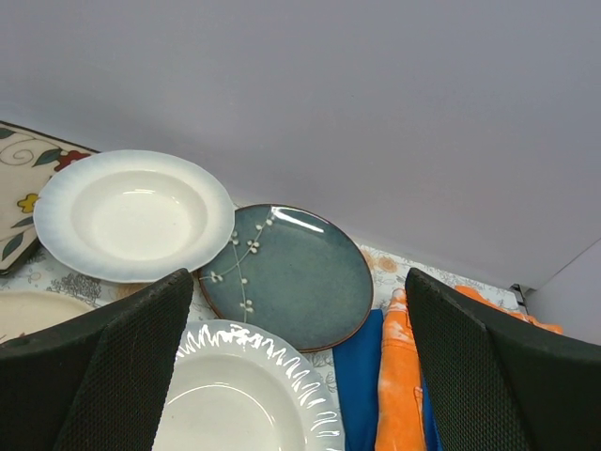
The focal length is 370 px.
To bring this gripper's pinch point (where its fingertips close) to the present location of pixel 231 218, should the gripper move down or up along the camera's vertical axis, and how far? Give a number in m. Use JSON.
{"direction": "up", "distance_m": 0.033}

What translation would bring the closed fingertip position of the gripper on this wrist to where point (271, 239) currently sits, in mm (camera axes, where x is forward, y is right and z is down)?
(333, -36, -7)

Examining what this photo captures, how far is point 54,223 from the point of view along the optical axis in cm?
37.7

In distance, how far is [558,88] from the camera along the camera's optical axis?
39.3cm

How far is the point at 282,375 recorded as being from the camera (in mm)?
337

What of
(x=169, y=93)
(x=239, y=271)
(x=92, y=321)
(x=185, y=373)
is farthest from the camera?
(x=169, y=93)

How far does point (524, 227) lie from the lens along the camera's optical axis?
51.8 cm

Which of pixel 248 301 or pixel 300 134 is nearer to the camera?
pixel 248 301

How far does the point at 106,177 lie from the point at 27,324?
19.0 cm

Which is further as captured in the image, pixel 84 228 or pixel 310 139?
pixel 310 139

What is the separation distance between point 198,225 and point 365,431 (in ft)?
0.938

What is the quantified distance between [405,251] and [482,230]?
0.373 ft

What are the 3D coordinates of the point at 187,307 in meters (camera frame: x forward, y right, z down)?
(0.143, -0.044, 0.030)

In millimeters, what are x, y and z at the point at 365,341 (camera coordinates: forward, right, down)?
(402, 71, 122)

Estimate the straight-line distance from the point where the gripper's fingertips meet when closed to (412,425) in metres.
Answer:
0.245

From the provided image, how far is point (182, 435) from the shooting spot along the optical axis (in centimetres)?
30.5

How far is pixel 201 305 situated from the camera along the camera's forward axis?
1.315ft

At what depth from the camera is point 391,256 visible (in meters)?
0.544

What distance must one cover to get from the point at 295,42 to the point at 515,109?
0.851ft

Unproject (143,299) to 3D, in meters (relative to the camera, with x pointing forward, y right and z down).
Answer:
(0.108, -0.046, 0.020)

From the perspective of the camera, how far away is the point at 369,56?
40.4 centimetres

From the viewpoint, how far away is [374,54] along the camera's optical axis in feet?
1.318

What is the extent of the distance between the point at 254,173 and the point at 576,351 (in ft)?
1.595

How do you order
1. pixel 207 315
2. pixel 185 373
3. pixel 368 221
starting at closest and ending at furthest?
pixel 185 373, pixel 207 315, pixel 368 221

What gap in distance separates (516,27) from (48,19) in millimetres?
518

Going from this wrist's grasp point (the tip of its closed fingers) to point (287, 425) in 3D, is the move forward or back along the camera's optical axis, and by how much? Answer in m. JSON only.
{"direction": "forward", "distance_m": 0.172}

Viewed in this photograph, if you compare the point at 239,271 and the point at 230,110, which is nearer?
the point at 239,271
